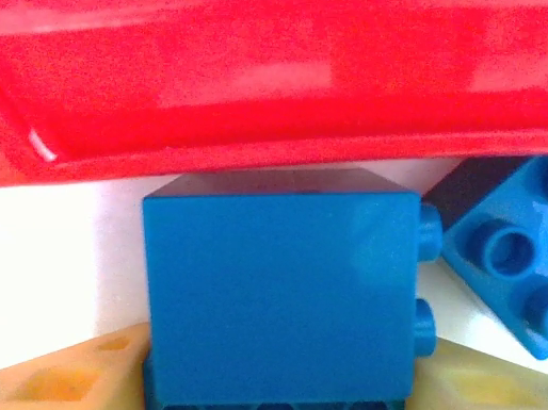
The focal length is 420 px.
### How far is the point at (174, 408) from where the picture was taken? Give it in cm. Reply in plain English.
The estimated depth of the point at (174, 408) from the camera is 7.5cm.

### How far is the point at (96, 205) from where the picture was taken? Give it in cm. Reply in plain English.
The estimated depth of the point at (96, 205) from the camera is 8.8cm.

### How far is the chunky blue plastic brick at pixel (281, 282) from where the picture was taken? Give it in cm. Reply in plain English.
The estimated depth of the chunky blue plastic brick at pixel (281, 282) from the camera is 5.9cm.

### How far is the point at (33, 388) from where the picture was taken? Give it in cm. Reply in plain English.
The estimated depth of the point at (33, 388) from the camera is 6.8cm.

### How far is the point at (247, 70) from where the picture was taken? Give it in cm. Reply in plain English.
The estimated depth of the point at (247, 70) from the camera is 4.9cm.

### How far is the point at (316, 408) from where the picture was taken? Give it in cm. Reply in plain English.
The estimated depth of the point at (316, 408) from the camera is 7.1cm.

